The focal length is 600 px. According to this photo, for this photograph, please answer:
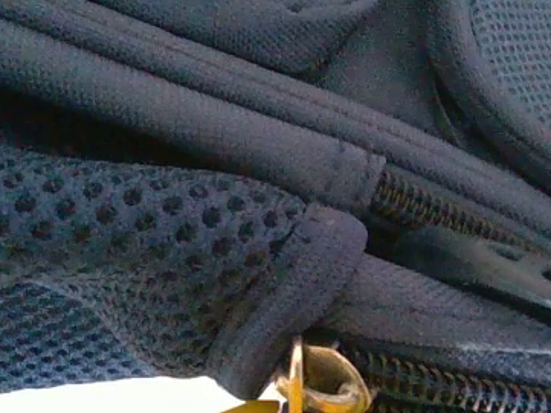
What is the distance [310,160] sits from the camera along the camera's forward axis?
9.1 cm

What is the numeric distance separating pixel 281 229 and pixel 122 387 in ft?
0.363

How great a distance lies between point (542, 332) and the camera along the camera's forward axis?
0.085m

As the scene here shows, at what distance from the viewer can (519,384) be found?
0.082m

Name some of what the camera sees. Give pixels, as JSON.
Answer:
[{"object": "shiny metal zip ring", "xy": [324, 383]}]

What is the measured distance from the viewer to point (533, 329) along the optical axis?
0.278ft

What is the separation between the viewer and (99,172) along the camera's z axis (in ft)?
0.273

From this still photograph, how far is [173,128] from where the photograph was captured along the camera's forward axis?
0.297ft

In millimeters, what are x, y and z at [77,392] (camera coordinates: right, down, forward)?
(-55, 52, 164)

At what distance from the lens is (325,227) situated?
0.082 meters

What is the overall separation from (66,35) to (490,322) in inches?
3.02

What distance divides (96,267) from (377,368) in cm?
4.0

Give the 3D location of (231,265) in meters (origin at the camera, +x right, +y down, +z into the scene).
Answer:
(-0.006, 0.008, 0.079)

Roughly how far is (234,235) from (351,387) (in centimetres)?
2.6

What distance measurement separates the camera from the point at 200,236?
0.079 metres
